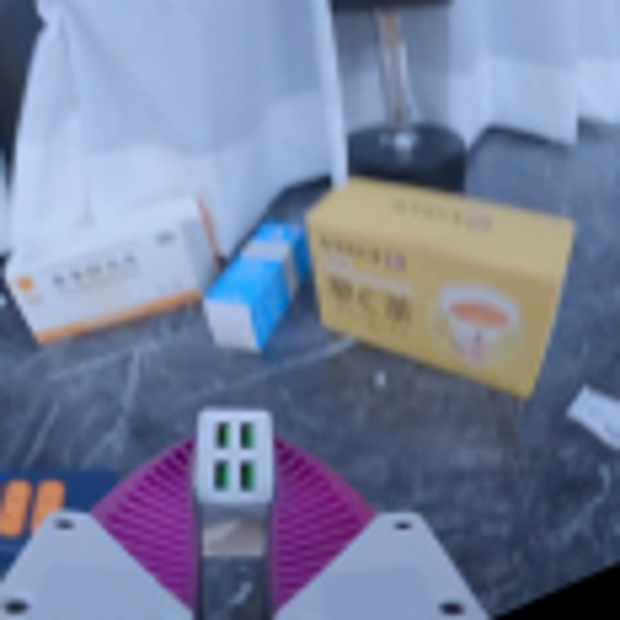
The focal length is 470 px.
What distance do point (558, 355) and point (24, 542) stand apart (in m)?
0.37

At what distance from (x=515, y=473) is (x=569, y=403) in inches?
2.77

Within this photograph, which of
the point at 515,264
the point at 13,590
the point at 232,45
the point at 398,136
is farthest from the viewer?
the point at 398,136

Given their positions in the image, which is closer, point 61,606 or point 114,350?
point 61,606

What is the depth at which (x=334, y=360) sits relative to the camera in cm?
34.8

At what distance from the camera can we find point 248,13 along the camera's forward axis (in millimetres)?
349

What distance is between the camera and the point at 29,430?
309 mm

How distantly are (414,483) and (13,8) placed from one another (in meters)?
0.49

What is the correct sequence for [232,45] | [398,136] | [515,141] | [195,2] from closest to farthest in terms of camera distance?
[195,2], [232,45], [398,136], [515,141]

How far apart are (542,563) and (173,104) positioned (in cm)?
42.3

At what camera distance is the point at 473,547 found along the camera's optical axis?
8.60 inches

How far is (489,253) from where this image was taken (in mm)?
259

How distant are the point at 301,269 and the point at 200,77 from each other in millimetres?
191

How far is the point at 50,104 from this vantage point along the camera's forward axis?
13.35 inches

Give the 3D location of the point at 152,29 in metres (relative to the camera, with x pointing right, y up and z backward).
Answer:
(-0.120, 0.223, -0.310)

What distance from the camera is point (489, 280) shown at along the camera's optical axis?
10.30 inches

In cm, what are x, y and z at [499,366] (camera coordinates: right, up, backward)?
(12.7, -3.9, -29.2)

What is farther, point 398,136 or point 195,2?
point 398,136

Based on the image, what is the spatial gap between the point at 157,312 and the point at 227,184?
0.444ft

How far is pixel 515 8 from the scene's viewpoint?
0.53m

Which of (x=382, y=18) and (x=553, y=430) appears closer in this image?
(x=553, y=430)

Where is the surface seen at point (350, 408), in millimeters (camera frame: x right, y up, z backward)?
(28, -66, -310)

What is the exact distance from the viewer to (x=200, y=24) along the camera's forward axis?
1.025 ft
